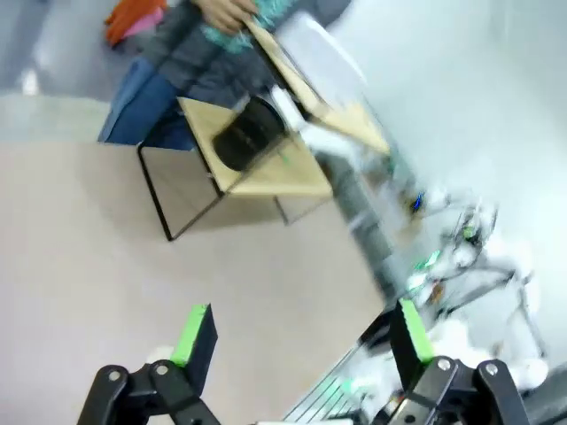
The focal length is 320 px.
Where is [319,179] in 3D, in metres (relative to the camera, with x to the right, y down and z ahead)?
(0.087, -0.093, 0.779)

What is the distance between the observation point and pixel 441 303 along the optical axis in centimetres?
239.6

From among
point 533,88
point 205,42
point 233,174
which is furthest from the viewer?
point 533,88

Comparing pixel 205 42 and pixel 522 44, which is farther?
pixel 522 44

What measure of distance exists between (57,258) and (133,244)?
13.8cm

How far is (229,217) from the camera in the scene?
28.17 inches

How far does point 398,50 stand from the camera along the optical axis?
98.98 inches

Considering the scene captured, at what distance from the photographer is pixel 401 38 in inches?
92.59

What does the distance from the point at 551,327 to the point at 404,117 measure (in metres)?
3.006

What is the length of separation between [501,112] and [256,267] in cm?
336.6

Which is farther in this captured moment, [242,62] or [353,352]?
[353,352]

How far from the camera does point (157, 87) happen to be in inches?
30.42

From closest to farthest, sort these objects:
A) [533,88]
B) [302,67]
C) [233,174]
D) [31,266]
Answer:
[31,266] → [302,67] → [233,174] → [533,88]

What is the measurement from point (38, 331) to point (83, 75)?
1856mm

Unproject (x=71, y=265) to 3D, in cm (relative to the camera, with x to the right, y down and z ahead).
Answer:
(-30.2, 6.8, 38.5)

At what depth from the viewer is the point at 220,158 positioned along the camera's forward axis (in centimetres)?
50.8

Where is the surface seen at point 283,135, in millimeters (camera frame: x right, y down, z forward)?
(-1, -133, 511)

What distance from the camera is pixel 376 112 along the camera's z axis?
3538 mm

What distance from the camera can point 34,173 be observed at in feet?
1.283

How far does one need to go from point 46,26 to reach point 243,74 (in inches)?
72.07

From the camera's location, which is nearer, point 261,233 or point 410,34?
point 261,233

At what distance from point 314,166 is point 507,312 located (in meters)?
3.245

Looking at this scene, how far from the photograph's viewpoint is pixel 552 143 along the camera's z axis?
95.71 inches
